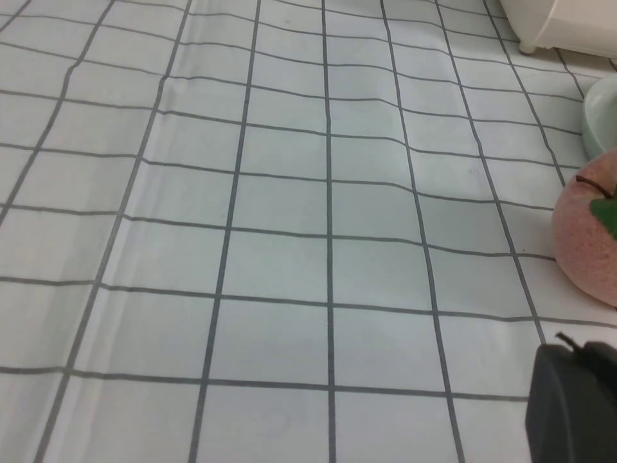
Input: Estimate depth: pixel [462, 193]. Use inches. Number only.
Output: 12.4
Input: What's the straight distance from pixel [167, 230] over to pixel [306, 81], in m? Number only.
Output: 0.154
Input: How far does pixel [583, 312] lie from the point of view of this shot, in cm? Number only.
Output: 26.3
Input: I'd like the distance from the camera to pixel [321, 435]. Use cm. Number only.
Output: 21.3
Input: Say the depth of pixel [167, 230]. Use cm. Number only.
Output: 27.5
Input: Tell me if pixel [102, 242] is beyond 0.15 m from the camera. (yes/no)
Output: yes
